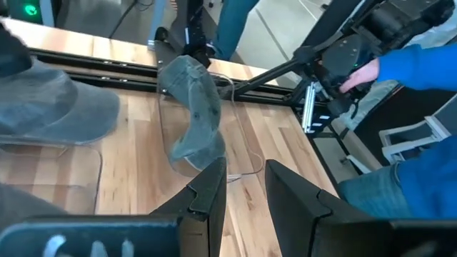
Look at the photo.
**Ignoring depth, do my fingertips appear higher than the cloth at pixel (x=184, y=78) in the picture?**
no

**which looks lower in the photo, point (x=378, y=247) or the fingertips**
point (x=378, y=247)

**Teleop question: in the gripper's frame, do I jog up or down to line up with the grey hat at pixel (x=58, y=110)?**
down

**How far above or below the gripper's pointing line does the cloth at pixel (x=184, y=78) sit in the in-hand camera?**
0.005 meters up

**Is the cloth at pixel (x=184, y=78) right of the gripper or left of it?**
left

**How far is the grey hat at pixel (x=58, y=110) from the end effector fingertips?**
about 0.400 meters

